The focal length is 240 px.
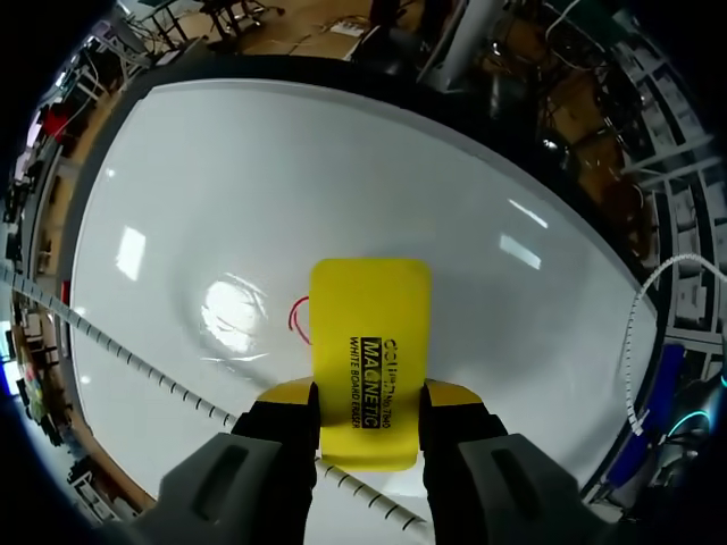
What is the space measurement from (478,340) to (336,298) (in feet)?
0.362

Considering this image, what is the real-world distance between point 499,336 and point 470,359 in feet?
0.087

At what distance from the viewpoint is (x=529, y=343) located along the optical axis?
14.9 cm

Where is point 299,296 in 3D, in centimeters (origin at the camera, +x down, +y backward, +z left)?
(1.2, -14.3, 4.3)

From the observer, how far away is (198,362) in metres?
0.138

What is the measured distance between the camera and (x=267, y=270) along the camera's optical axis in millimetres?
142

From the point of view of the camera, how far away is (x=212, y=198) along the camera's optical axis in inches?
5.55

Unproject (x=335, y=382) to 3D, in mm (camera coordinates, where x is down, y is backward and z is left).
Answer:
(42, -89, 13)

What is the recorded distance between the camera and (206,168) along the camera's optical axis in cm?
14.1

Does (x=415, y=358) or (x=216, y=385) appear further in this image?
(x=216, y=385)

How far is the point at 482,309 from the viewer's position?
14.8cm

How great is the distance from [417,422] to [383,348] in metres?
0.040

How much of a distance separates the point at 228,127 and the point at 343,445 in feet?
0.754

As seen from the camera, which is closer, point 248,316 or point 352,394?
point 352,394

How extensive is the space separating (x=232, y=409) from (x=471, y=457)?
6.58 inches

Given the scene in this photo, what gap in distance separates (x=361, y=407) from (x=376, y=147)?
0.154 meters

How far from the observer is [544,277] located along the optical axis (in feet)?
0.494

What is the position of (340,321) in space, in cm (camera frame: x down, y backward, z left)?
(1.6, -8.8, 1.1)

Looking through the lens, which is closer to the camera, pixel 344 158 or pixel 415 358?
pixel 415 358

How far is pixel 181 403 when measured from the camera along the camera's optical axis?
135mm

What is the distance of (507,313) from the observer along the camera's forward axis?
14.8cm
